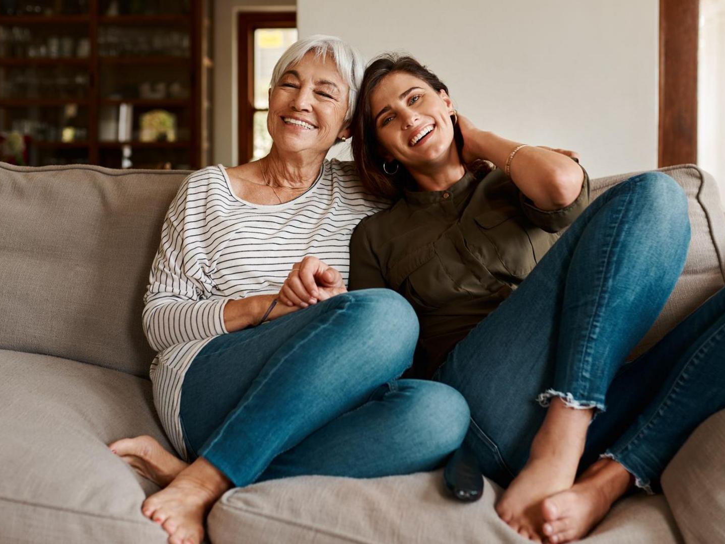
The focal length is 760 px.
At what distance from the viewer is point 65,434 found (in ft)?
3.65

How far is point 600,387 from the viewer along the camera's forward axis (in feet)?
3.59

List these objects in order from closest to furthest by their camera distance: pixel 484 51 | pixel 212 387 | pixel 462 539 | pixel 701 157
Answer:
1. pixel 462 539
2. pixel 212 387
3. pixel 484 51
4. pixel 701 157

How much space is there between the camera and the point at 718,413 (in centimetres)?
102

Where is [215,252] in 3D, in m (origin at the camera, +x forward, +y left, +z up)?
(1.45, 0.28, 0.04)

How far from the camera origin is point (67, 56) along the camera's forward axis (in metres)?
5.62

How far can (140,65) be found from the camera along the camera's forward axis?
5.63m

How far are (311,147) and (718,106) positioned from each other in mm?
5009

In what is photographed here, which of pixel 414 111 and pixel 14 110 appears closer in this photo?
pixel 414 111

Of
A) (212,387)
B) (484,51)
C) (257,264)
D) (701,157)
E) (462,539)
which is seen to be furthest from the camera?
(701,157)

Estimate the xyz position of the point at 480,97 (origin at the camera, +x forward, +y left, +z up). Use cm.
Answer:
(222, -34, 51)

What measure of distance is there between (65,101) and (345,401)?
205 inches

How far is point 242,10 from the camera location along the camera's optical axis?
19.5ft

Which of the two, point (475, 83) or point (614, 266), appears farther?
point (475, 83)

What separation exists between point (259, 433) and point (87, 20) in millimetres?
5236

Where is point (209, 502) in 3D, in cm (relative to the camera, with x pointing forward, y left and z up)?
(107, 21, -32)

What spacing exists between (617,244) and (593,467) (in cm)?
33

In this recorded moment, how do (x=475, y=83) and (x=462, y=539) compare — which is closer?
(x=462, y=539)

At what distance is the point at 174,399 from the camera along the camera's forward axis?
126 cm

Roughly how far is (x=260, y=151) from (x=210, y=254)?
15.5 feet

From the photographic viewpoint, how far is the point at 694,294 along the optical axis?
146 centimetres

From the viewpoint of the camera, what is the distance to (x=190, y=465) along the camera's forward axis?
1117 millimetres

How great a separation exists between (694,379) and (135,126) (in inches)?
208
